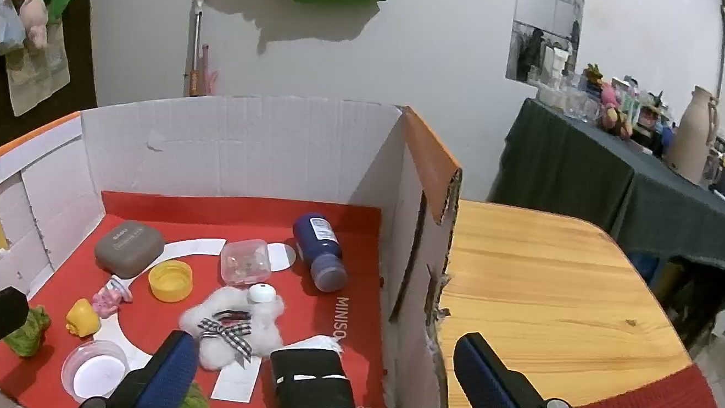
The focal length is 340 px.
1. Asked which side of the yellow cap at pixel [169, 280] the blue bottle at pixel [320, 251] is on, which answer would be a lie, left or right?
left
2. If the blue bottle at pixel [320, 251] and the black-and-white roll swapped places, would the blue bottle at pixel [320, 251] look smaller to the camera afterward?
no
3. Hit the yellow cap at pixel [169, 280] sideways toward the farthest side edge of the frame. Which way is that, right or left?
right
